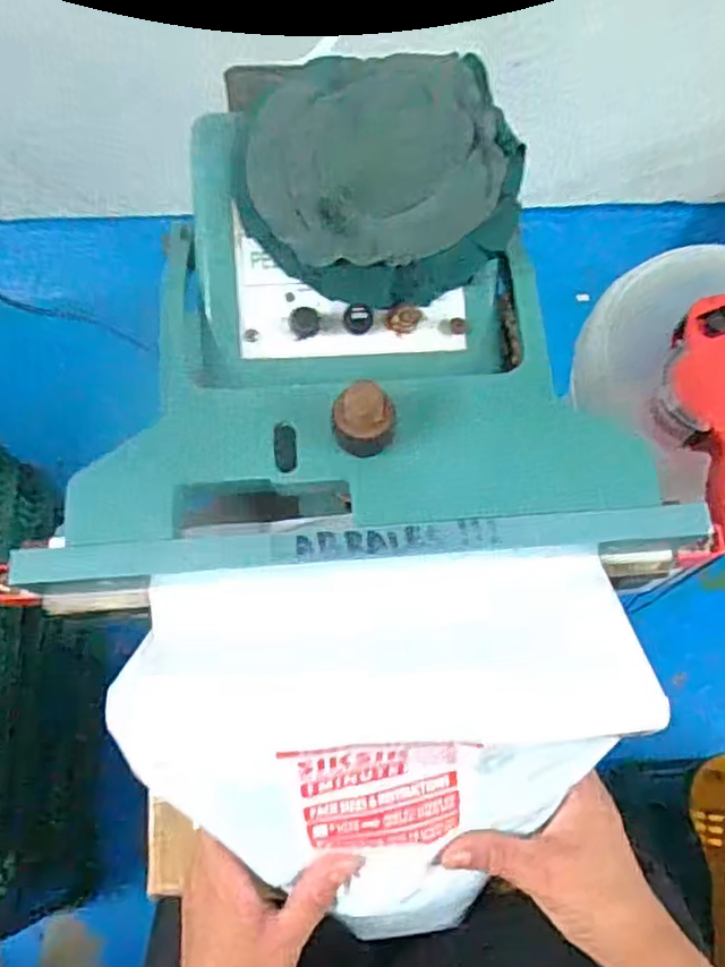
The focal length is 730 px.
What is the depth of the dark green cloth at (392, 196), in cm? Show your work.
Opposite edges: (232, 180), (523, 180)
Real span ≈ 16.7 cm
Apparent span = 523 − 232 = 291 px
Distance from the camera = focal length × real span ÷ apparent span = 730 × 16.7 ÷ 291 = 41.9 cm
